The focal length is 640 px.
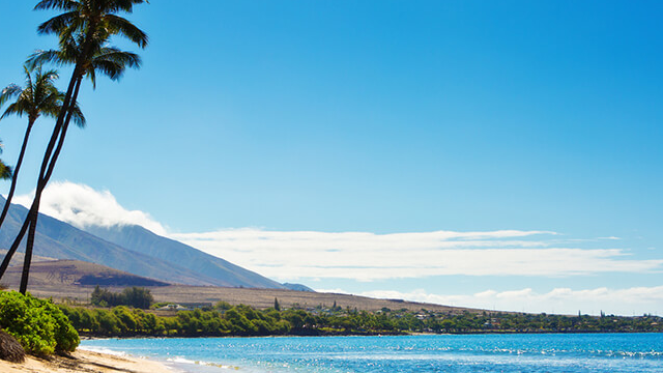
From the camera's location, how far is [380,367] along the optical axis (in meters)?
51.5

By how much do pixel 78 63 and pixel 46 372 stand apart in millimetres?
16524

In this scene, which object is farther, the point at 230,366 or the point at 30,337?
the point at 230,366

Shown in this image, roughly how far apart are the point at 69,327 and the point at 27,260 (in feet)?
16.4

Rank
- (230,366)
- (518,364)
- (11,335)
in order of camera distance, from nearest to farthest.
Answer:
(11,335) → (230,366) → (518,364)

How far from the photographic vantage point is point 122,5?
2965cm

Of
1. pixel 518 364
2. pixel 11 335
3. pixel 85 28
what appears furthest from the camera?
pixel 518 364

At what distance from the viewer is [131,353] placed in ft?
197

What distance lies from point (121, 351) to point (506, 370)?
37.5 metres

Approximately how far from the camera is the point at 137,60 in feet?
106

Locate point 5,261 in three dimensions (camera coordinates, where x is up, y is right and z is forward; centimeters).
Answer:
(-419, -1820, 3472)

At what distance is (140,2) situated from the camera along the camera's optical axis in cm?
3011

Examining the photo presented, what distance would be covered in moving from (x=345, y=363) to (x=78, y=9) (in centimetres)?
3915

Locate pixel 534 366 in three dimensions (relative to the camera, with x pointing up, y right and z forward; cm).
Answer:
(-1608, 1803, 5747)

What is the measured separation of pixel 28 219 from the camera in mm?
30603

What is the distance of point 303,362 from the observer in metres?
57.5

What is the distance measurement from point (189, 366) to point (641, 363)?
46405 mm

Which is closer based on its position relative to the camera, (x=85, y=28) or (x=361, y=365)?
(x=85, y=28)

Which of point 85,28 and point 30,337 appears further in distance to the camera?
point 85,28

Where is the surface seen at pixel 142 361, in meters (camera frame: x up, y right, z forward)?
(-12.04, -13.05, 43.11)

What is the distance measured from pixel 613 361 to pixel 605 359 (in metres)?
5.73

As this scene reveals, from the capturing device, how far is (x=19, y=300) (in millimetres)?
22419

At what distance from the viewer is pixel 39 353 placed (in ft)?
74.1
